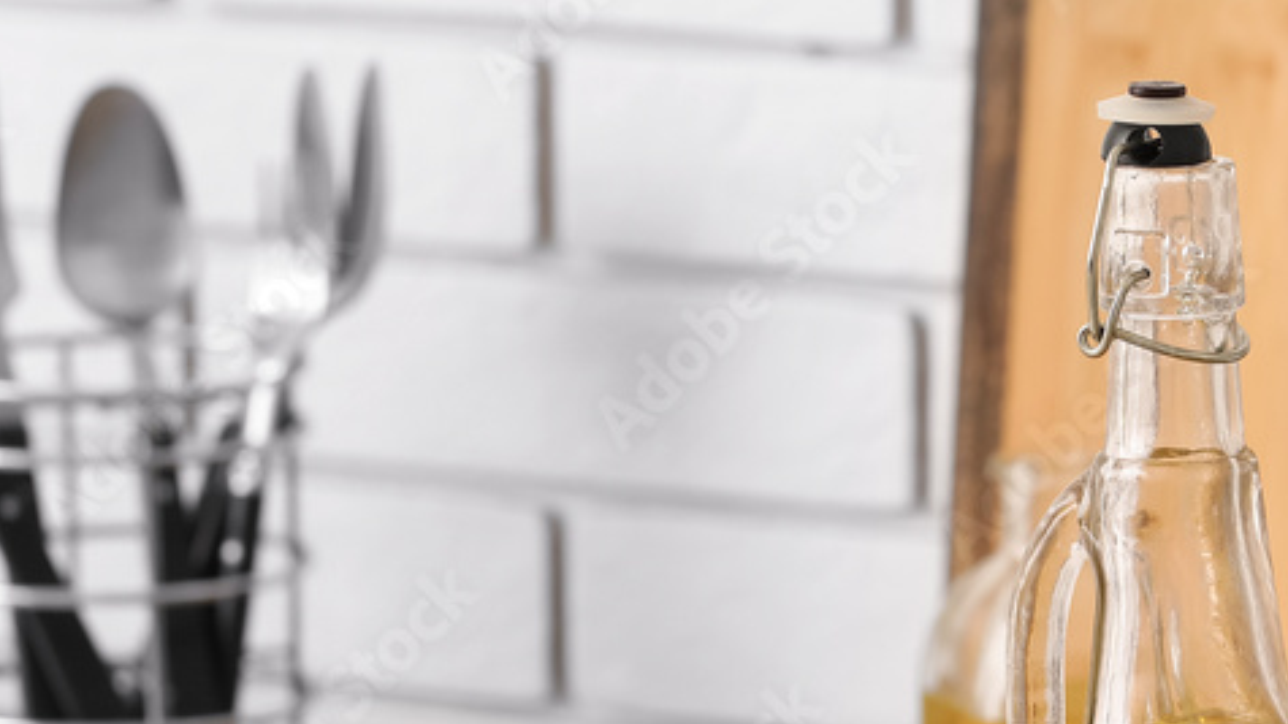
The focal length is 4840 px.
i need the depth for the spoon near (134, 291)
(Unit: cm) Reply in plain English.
The distance from the camera to the spoon near (134, 291) is 145.6 cm.
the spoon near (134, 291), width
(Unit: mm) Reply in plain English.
The spoon near (134, 291) has a width of 34 mm.
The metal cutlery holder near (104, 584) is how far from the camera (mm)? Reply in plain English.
The range from the camera to the metal cutlery holder near (104, 584) is 1618 mm.
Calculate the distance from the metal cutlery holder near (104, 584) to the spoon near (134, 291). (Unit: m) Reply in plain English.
The Euclidean distance from the metal cutlery holder near (104, 584) to the spoon near (134, 291) measures 0.184 m.
